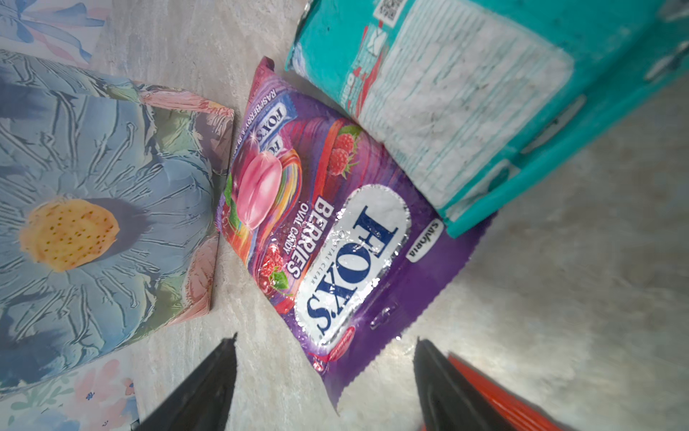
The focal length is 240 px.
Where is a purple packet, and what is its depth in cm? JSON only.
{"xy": [341, 241], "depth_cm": 13.2}
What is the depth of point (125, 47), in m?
0.351
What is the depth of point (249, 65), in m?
0.194
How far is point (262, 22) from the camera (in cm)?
18.2
